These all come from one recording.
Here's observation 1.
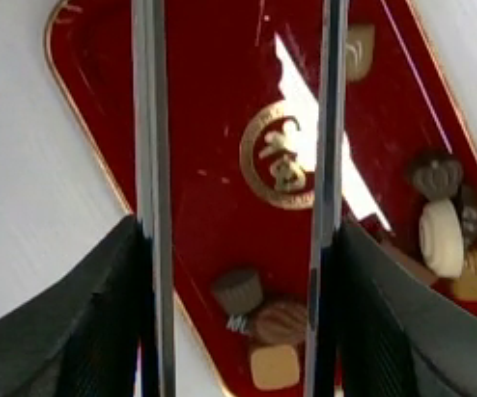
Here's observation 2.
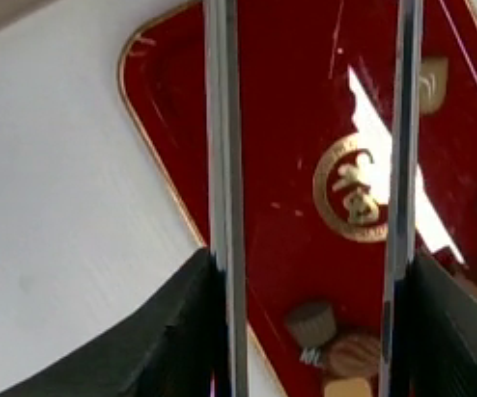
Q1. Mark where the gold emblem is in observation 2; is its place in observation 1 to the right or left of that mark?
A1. left

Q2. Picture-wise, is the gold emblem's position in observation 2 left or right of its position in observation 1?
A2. right

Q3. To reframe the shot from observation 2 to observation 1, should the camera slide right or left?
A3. right

